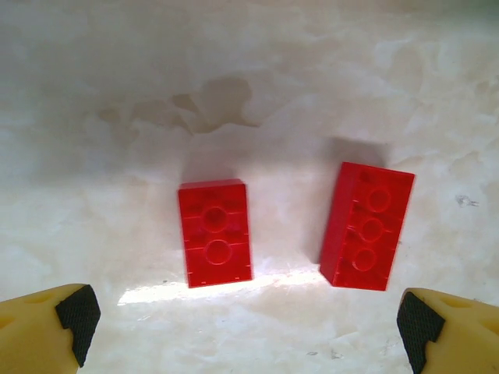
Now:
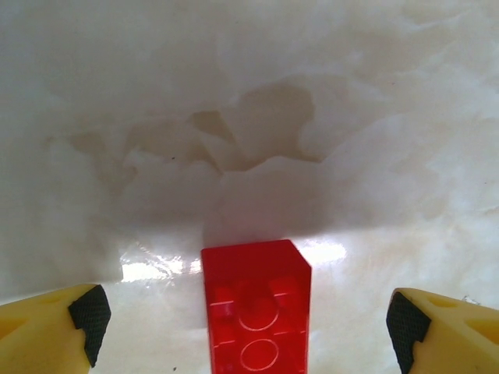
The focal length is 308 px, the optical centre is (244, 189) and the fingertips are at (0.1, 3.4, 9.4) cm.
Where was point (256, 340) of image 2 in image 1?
[215, 240]
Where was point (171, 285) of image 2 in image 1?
[160, 214]
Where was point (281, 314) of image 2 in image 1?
[231, 221]
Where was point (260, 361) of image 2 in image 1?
[219, 258]
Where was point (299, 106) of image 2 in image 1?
[241, 90]
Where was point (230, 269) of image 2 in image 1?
[194, 189]
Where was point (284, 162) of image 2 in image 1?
[233, 127]
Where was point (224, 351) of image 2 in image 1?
[194, 255]
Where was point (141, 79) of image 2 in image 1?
[141, 75]
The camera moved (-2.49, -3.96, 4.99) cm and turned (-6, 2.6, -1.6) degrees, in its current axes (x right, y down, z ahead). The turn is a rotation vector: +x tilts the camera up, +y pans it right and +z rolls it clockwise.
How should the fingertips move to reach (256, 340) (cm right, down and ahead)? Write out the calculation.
Match in image 1: (215, 240)
Lens distortion: small
With the camera's turn undone = (215, 240) rotated by (6, -2.6, 1.6) degrees = (200, 206)
Disparity in y = 206 - 340 = -134 px
Pixels from centre = 206 - 189 = 17 px
Depth = (focal length * move down - pixels from centre * move ahead) / disparity = (308 * (-3.96) - 17 * 4.99) / (-134) = (-1219.68 - 84.83) / (-134) = -1304.51 / (-134) = 9.7 cm
Right of the camera = (x - centre x) * depth / focal length = (256 - 244) * 9.7 / 308 = 0.4 cm
Down from the camera = (y - centre y) * depth / focal length = (340 - 189) * 9.7 / 308 = 4.8 cm
Offset = (right, down, depth) - fingertips = (0.4, 4.8, 9.7) - (0.1, 3.4, 9.4) = (0.3, 1.4, 0.3) cm
Between the fingers? maybe
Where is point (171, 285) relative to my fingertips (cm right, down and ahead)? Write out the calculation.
Match in image 1: (160, 214)
Lens distortion: small
With the camera's turn undone = (160, 214) rotated by (6, -2.6, 1.6) degrees = (145, 179)
Disparity in y = 179 - 285 = -106 px
Pixels from centre = 179 - 189 = -10 px
Depth = (focal length * move down - pixels from centre * move ahead) / disparity = (308 * (-3.96) - (-10) * 4.99) / (-106) = (-1219.68 - (-49.9)) / (-106) = -1169.78 / (-106) = 11.0 cm
Right of the camera = (x - centre x) * depth / focal length = (171 - 244) * 11.0 / 308 = -2.6 cm
Down from the camera = (y - centre y) * depth / focal length = (285 - 189) * 11.0 / 308 = 3.4 cm
Offset = (right, down, depth) - fingertips = (-2.6, 3.4, 11.0) - (0.1, 3.4, 9.4) = (-2.7, 0.0, 1.6) cm
Between the fingers? maybe
